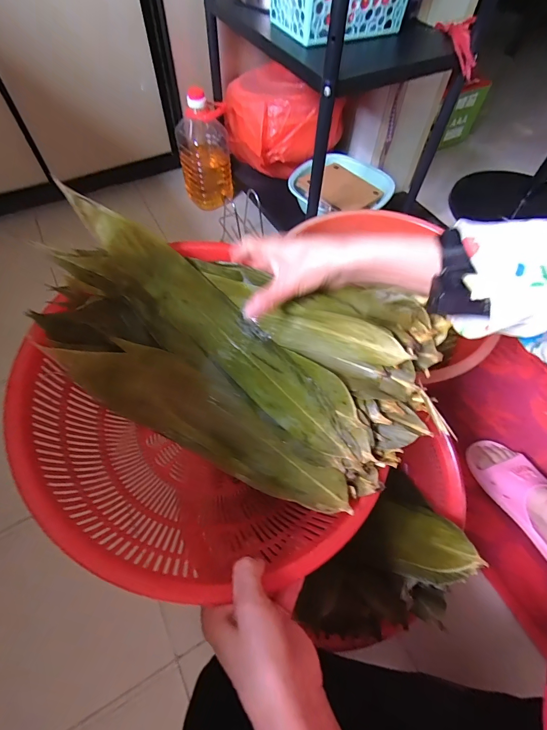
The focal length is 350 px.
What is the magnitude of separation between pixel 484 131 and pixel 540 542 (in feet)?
4.200

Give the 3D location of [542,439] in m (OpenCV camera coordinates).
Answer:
(0.523, 0.144, 0.677)

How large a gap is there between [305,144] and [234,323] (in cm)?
64.0

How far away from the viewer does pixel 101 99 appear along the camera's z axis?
3.187 feet

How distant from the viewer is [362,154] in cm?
100.6

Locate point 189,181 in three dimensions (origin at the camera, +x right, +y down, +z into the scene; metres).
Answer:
(-0.230, -0.503, 0.955)

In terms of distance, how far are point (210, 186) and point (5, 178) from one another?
19.94 inches

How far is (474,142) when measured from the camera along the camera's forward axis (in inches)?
44.97

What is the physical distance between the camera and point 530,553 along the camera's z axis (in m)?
0.576

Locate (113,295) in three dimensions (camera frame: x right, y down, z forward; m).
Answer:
(-0.175, -0.076, 0.381)

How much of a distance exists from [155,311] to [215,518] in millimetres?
250

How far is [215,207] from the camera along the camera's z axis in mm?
1015

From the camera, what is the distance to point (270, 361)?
1.388 ft

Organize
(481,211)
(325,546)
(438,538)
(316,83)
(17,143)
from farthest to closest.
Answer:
(481,211)
(17,143)
(316,83)
(438,538)
(325,546)

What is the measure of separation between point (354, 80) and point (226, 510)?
66.7 cm

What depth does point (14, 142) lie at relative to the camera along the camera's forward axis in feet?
2.733

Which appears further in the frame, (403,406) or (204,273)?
(204,273)

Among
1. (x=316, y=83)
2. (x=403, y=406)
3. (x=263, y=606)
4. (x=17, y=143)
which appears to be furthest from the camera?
(x=17, y=143)

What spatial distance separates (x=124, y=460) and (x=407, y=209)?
1.025 meters

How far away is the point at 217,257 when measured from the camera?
17.16 inches

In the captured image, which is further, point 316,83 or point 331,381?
point 316,83

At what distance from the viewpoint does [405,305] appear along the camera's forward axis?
14.14 inches

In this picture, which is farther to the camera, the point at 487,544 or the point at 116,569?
the point at 487,544
